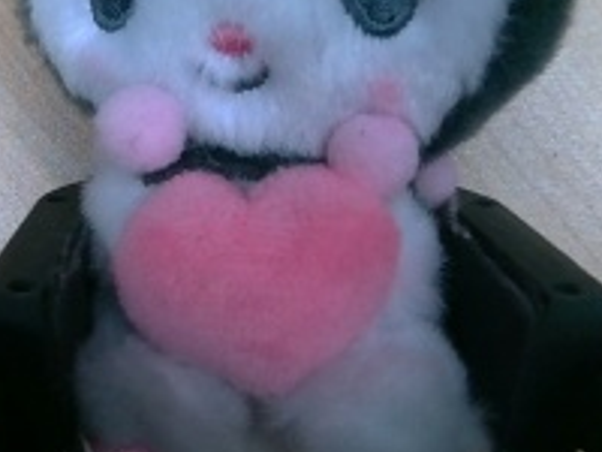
Prompt: how far apart pixel x=392, y=441 and the pink heart at x=257, y=278
Answer in a sentence.
Response: From pixel x=392, y=441 to the pink heart at x=257, y=278 it is 21mm.

Prompt: Need depth of the pink heart at x=257, y=278 from the camera. Answer in a sentence.
Response: The camera's distance to the pink heart at x=257, y=278 comes out to 64mm.

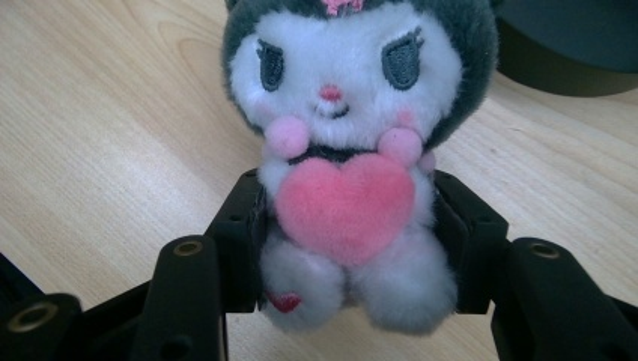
Prompt: how far apart the pink heart at x=345, y=206 and the plush toy at x=349, y=151
Answer in a sentence.
Response: From the pink heart at x=345, y=206 to the plush toy at x=349, y=151 it is 15mm.

Prompt: Need depth of the plush toy at x=349, y=151 from the camera. Answer in a sentence.
Response: The camera's distance to the plush toy at x=349, y=151 comes out to 73mm.

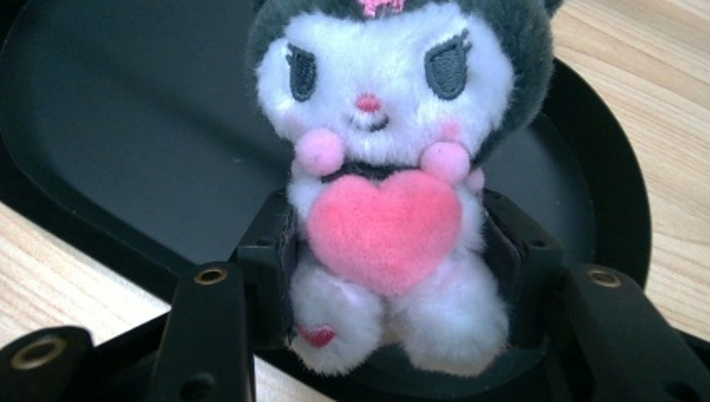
Prompt: how far apart pixel x=461, y=277 and the plush at x=385, y=191
Answer in a sentence.
Response: From pixel x=461, y=277 to the plush at x=385, y=191 it is 20mm.

Prompt: Need depth of the plush at x=385, y=191 from the camera. Answer in a sentence.
Response: The camera's distance to the plush at x=385, y=191 comes out to 64mm.

